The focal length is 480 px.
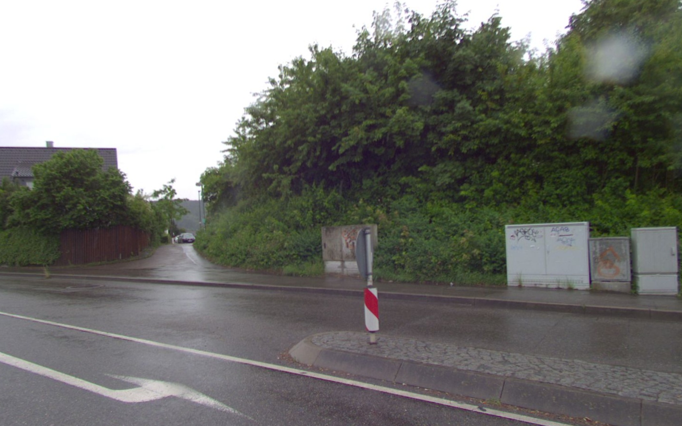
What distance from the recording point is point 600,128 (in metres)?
13.8

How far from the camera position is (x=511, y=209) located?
613 inches

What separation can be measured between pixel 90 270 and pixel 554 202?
18.3m

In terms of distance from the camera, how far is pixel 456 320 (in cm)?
1325

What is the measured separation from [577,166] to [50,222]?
70.7ft

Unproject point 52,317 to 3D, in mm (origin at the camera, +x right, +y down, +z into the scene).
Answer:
(-5604, 1982, 8766)

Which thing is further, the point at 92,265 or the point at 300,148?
the point at 92,265

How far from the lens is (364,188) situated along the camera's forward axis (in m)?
16.9

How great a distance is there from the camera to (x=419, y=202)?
16512mm

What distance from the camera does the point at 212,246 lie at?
20761 millimetres

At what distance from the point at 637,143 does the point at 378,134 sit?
7.21 meters

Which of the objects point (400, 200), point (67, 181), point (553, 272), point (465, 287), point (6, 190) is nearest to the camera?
point (553, 272)

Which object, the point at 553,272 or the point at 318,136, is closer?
the point at 553,272

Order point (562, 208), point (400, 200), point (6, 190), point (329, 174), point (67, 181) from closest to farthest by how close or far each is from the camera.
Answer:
point (562, 208)
point (400, 200)
point (329, 174)
point (67, 181)
point (6, 190)

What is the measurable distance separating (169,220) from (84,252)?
85.3ft

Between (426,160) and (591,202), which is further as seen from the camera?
(426,160)

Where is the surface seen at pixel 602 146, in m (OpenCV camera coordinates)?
(7.55, -1.85, 14.71)

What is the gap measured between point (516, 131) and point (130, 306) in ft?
38.6

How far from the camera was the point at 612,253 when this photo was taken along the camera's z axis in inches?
448

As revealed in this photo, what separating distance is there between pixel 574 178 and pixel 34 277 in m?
20.0

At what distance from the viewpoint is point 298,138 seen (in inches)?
677

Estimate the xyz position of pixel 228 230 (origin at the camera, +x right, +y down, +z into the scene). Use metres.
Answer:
(-5.17, 0.78, 21.44)

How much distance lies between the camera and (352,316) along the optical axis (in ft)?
48.6
